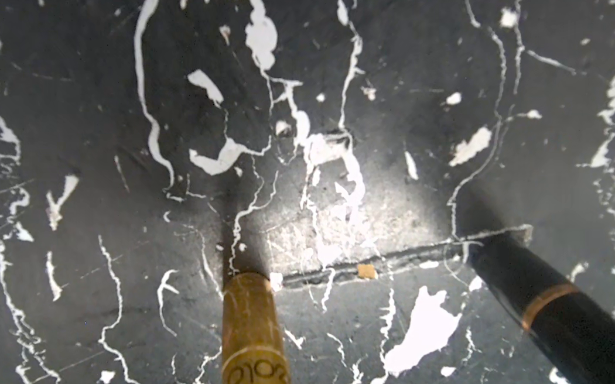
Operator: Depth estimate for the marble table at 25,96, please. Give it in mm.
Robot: 100
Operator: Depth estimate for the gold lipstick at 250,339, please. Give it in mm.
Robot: 110
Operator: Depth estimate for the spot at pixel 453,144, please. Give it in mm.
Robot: 131
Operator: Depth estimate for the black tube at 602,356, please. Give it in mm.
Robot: 108
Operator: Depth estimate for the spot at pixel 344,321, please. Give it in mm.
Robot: 153
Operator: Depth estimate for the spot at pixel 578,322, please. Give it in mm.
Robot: 115
